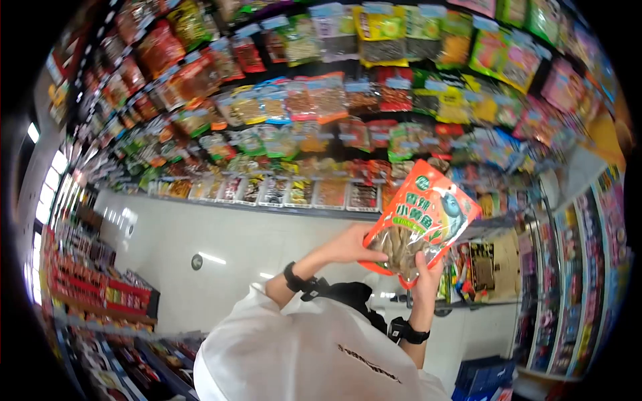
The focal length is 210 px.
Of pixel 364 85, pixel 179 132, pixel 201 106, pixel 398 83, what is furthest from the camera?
pixel 179 132

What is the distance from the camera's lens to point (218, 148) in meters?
1.294

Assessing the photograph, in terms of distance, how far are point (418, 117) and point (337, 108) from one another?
1.383ft

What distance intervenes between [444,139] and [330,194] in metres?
0.962

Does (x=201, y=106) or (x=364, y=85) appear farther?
(x=201, y=106)

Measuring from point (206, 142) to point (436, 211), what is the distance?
1452 millimetres

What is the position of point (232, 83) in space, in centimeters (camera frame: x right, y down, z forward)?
(-54.3, -67.5, 94.6)

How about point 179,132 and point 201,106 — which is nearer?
point 201,106

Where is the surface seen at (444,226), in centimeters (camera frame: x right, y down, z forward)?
(23.0, 5.1, 35.3)

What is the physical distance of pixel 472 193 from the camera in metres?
1.426

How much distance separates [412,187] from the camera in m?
0.361

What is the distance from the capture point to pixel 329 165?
1.323 m

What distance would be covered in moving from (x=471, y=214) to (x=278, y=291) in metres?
0.425

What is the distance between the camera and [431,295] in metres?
0.351

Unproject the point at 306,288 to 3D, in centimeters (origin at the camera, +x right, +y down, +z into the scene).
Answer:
(-4.3, 18.8, 41.3)

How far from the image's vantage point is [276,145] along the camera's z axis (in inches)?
47.72

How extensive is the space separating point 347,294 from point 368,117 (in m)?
0.874

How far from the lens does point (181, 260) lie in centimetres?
167.6

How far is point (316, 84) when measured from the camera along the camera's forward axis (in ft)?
2.548

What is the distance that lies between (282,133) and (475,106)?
1.017 metres

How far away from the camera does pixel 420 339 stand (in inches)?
13.69

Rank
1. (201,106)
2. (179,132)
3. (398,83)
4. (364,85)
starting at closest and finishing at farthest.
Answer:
(398,83)
(364,85)
(201,106)
(179,132)

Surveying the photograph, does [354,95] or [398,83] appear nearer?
[398,83]
